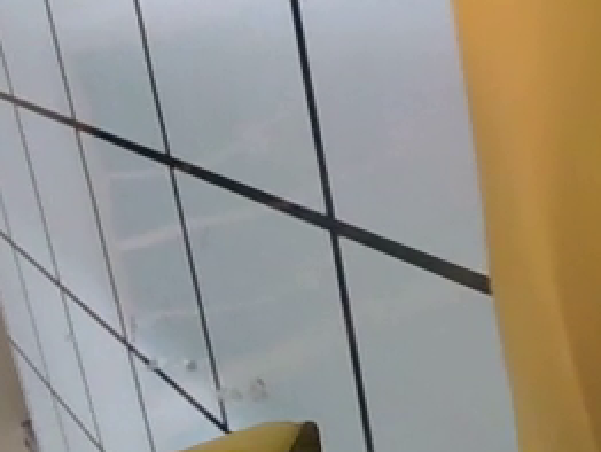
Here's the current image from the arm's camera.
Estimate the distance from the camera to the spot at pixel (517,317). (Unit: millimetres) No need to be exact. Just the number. 152
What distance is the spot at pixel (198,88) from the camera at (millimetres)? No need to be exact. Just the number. 263
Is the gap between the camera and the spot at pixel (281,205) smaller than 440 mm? Yes
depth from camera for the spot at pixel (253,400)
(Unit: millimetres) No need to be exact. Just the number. 302
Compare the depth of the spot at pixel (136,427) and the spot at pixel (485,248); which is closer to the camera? spot at pixel (485,248)
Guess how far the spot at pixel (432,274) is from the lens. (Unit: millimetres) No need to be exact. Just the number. 187
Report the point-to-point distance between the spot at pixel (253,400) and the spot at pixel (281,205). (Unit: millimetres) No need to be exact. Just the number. 87
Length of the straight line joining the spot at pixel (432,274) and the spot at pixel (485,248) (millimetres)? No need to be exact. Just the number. 22
